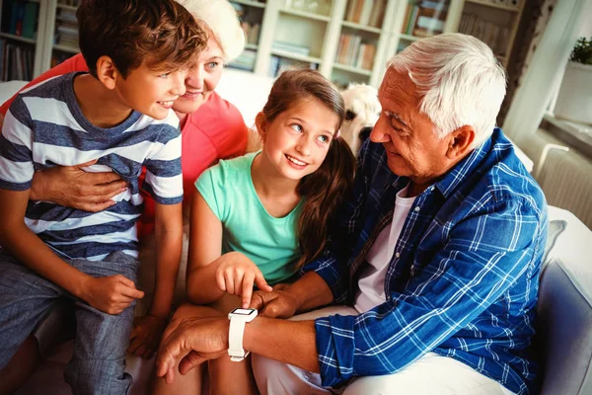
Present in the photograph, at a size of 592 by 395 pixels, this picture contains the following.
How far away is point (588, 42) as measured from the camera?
282 cm

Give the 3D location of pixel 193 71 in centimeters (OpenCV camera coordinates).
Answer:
(-29, -36, 157)

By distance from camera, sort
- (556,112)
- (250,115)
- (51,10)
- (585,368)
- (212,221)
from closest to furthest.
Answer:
(585,368)
(212,221)
(250,115)
(556,112)
(51,10)

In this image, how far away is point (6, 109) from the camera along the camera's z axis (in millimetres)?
1640

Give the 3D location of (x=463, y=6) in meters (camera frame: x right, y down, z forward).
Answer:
(1.34, -1.53, 4.45)

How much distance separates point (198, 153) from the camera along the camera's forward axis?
1.77 meters

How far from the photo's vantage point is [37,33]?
173 inches

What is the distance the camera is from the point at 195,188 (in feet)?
4.99

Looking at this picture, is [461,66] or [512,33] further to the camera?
[512,33]

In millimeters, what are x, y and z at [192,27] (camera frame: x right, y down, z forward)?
(-240, -397, 1290)

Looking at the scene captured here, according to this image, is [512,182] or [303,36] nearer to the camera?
[512,182]

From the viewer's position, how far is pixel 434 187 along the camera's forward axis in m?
1.32

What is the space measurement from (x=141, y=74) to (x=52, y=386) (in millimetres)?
865

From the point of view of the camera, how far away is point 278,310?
138 cm

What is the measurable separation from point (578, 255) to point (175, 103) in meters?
1.18

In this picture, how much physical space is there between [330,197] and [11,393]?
96 cm

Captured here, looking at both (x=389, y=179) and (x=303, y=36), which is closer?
(x=389, y=179)

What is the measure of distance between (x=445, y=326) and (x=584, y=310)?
0.32 meters

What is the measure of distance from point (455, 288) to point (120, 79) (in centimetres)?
85

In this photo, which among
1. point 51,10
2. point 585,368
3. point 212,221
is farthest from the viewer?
point 51,10

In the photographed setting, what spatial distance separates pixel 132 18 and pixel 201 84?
42 centimetres

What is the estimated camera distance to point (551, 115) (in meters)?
3.34

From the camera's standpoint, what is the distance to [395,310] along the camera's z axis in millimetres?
1146
